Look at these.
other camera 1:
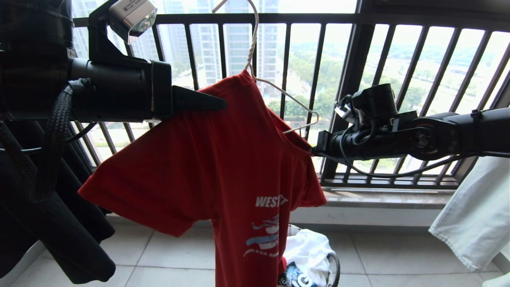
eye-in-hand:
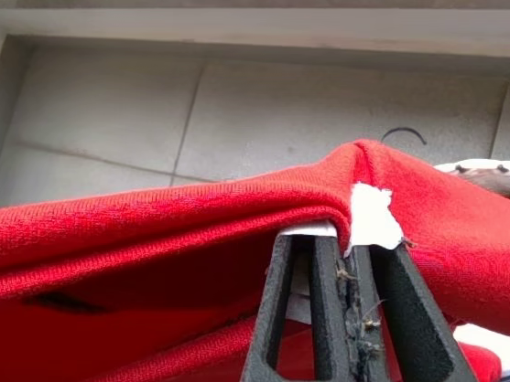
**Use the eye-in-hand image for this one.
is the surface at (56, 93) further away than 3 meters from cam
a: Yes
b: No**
b: No

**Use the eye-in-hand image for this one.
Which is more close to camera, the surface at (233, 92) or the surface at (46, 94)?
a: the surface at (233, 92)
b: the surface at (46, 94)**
a: the surface at (233, 92)

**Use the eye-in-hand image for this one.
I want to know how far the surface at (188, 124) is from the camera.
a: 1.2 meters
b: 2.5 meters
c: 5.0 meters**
a: 1.2 meters

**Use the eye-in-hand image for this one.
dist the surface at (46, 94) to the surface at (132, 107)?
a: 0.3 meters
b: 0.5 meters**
a: 0.3 meters

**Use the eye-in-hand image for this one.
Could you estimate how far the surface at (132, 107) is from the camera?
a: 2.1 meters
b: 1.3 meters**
b: 1.3 meters

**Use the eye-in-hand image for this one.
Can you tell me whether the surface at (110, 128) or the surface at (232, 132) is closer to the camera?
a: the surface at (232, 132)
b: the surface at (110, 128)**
a: the surface at (232, 132)

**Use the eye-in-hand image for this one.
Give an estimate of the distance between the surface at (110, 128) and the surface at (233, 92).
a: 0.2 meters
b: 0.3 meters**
b: 0.3 meters

